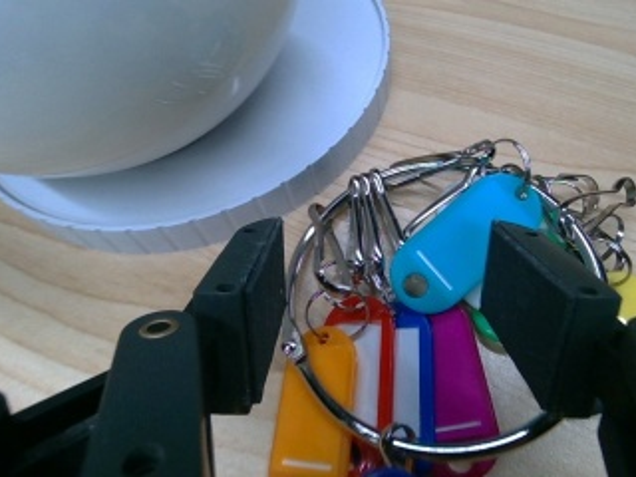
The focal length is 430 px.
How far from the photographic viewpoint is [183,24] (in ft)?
0.303

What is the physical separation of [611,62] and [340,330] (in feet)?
0.505

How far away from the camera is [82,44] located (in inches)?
3.32

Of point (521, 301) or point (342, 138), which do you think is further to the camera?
point (342, 138)

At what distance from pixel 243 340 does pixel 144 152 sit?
0.069 m

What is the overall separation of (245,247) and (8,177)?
0.117 meters

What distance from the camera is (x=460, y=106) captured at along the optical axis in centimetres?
16.3

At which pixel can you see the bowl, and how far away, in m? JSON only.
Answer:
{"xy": [110, 68], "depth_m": 0.090}

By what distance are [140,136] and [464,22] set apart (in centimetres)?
14.9

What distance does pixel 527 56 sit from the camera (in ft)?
0.561

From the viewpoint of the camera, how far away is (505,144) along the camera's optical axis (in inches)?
6.00

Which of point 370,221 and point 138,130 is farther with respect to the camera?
point 370,221

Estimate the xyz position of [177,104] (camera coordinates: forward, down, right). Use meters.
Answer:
(0.107, -0.033, -0.034)

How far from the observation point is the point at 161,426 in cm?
5.0

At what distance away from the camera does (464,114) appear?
0.529 feet

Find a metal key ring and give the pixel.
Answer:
(340,416)

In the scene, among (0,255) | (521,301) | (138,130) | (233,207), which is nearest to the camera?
(521,301)

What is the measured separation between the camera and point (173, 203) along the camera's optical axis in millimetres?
140

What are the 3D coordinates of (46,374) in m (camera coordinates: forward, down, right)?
(0.134, 0.041, -0.081)
